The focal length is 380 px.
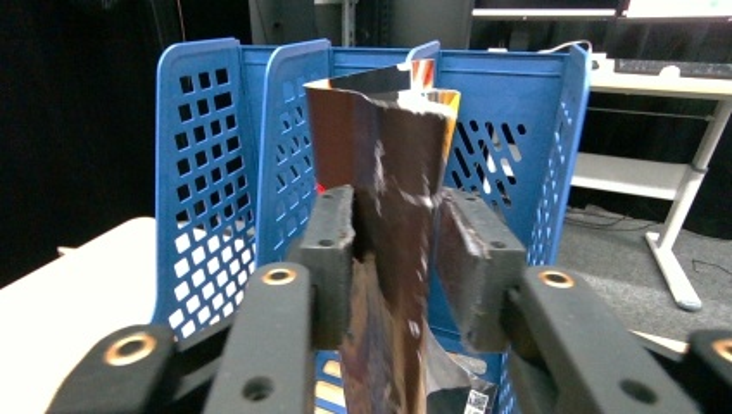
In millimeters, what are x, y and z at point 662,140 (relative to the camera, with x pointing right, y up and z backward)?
(1218, 273, -1528)

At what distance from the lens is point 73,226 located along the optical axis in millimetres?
1237

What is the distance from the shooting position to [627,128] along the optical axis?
1560 millimetres

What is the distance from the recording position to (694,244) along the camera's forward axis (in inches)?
64.55

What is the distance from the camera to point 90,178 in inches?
48.68

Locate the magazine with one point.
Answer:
(389,156)

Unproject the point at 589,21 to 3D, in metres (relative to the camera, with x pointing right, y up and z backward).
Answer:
(0.928, 0.769, -1.540)

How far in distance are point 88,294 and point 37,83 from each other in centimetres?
96.1

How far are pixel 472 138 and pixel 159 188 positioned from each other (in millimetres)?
227

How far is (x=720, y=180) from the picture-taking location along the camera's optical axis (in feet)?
5.21

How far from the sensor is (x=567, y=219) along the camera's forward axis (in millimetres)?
1844

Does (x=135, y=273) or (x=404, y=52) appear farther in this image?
(x=135, y=273)

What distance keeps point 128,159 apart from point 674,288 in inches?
78.41

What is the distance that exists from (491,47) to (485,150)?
1575mm

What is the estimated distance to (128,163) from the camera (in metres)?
1.32

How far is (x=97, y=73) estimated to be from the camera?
1.16 meters

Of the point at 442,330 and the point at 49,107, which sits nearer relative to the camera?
the point at 442,330

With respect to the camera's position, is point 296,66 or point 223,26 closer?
point 296,66
